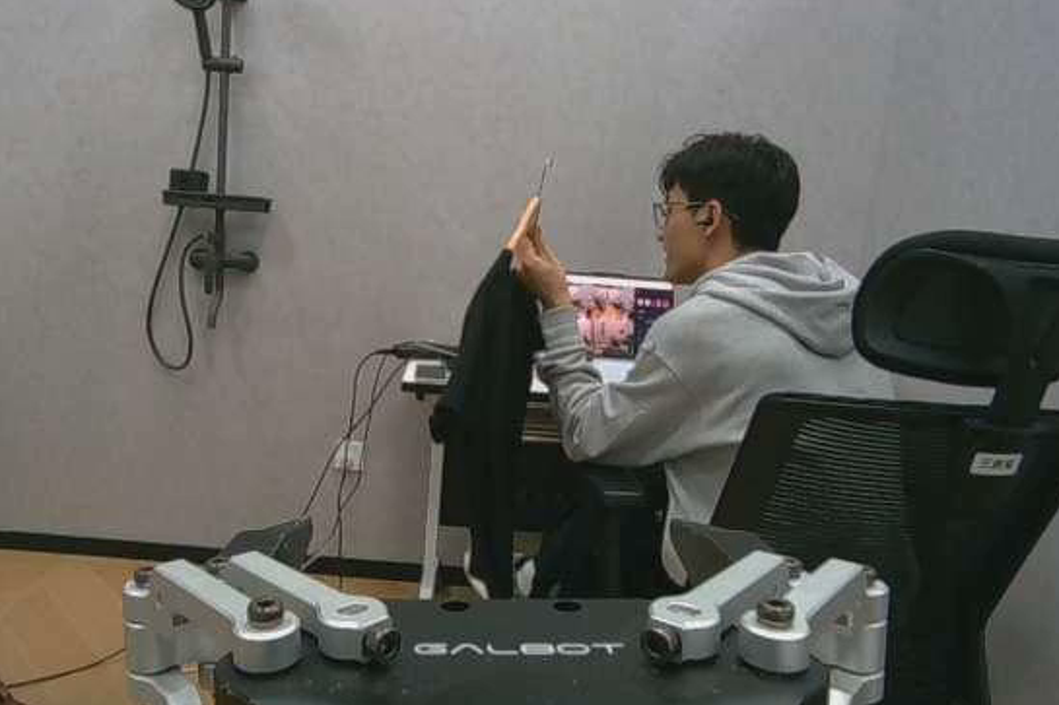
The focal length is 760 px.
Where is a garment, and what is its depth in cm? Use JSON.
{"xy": [760, 325], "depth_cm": 112.4}
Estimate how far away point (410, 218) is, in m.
2.19
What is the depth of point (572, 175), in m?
2.17
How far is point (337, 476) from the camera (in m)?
2.33
